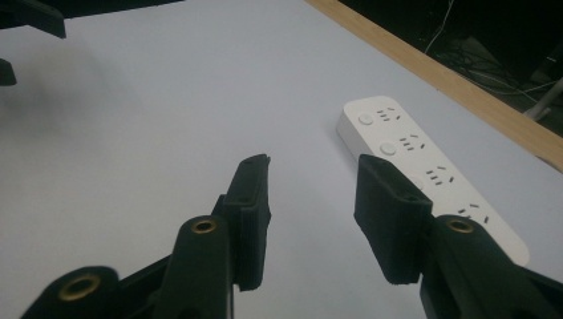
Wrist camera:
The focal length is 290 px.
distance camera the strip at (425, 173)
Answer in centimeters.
~25.5 cm

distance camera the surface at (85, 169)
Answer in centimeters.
~26.9 cm

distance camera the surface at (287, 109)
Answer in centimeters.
~34.1 cm

